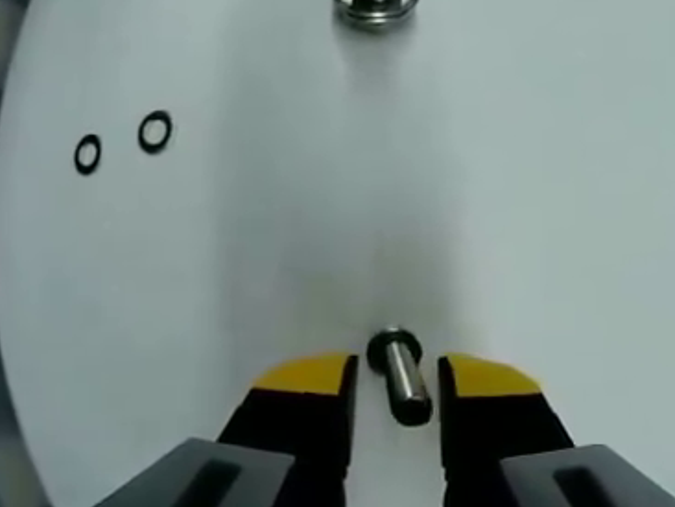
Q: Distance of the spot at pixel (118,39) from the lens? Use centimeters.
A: 15.3
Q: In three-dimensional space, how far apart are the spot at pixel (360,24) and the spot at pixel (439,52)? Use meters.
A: 0.035
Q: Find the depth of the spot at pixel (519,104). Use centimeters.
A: 13.8
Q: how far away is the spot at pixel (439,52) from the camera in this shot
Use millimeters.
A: 141
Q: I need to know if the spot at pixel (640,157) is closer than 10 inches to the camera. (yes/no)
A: Yes
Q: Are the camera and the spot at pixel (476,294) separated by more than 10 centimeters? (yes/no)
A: Yes
